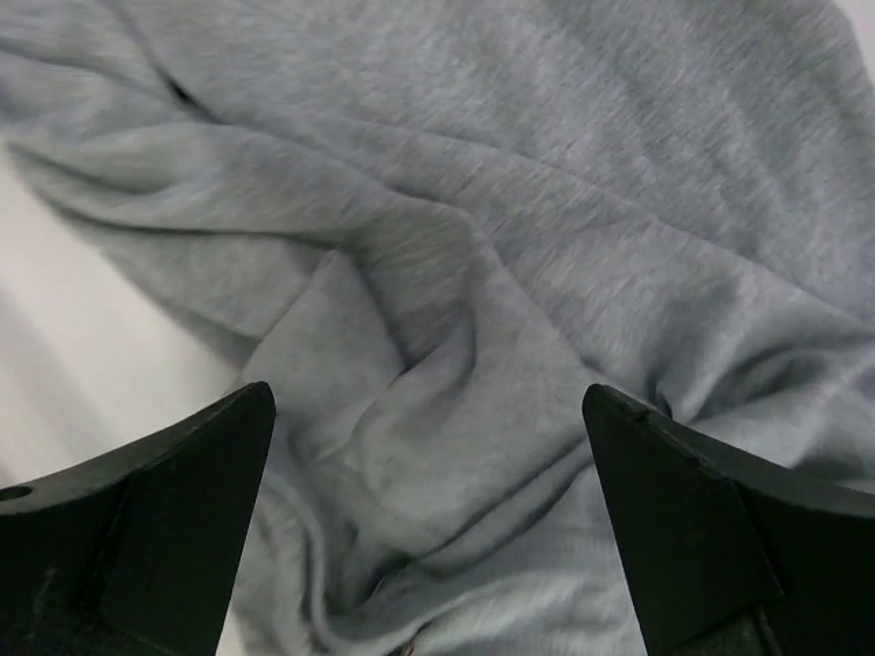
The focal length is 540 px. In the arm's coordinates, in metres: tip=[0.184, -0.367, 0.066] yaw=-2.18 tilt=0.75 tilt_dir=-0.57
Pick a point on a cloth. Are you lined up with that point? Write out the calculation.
Cloth: at (442, 215)
Where the gripper would land if it went straight down: (436, 383)
Gap right in the picture ≈ 0.000 m
Gap up in the picture ≈ 0.054 m
Picture right, in the arm's axes = (cos(yaw), sin(yaw)) = (cos(-2.18), sin(-2.18)) = (-0.572, -0.820)
Picture up, in the arm's axes = (-sin(yaw), cos(yaw)) = (0.820, -0.572)
Move = gap right × picture right + gap up × picture up = 0.000 × (-0.572, -0.820) + 0.054 × (0.820, -0.572) = (0.044, -0.031) m
New position = tip + move = (0.184, -0.367) + (0.044, -0.031) = (0.228, -0.398) m
Length of the move = √(0.044² + (-0.031)²) = 0.054 m
Lined up (within 0.02 m)? 0.054 ≥ 0.02, so no
